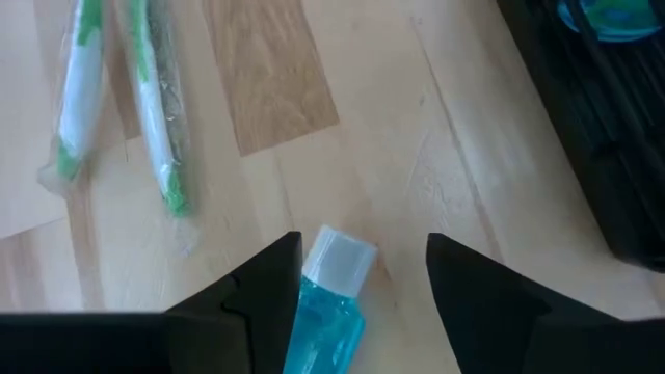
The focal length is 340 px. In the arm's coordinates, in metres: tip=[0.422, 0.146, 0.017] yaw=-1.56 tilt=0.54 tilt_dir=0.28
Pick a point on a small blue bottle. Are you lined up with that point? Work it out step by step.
Small blue bottle: pixel (327, 296)
Where the gripper would land: (368, 244)
Gap right in the picture ≈ -0.015 m
Gap up in the picture ≈ -0.019 m
Picture right, in the arm's axes = (cos(yaw), sin(yaw)) = (cos(-1.56), sin(-1.56)) = (0.011, -1.000)
Picture up, in the arm's axes = (-sin(yaw), cos(yaw)) = (1.000, 0.011)
Move = gap right × picture right + gap up × picture up = -0.015 × (0.011, -1.000) + (-0.019) × (1.000, 0.011) = (-0.019, 0.015) m
New position = tip + move = (0.422, 0.146) + (-0.019, 0.015) = (0.403, 0.161) m
Length of the move = √((-0.019)² + 0.015²) = 0.024 m
Lined up (within 0.02 m)? 0.024 ≥ 0.02, so no
